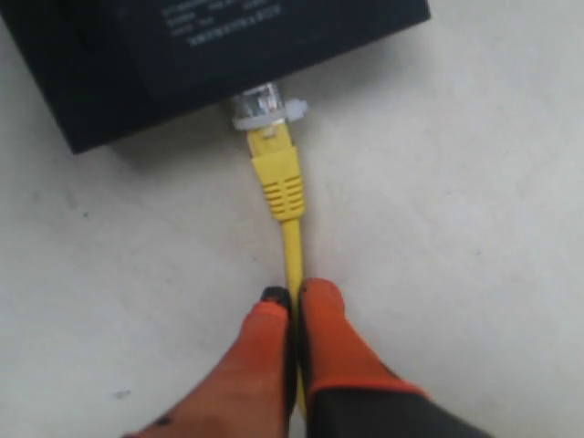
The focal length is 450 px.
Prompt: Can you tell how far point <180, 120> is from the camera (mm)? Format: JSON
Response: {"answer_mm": 119}

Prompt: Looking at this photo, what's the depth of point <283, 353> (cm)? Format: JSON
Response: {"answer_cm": 8.6}

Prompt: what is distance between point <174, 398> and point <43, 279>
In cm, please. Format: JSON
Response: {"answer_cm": 5.3}

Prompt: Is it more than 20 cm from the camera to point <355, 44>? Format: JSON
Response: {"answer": false}

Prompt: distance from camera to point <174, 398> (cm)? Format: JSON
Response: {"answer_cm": 13.9}

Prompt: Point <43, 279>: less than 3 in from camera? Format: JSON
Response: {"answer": false}

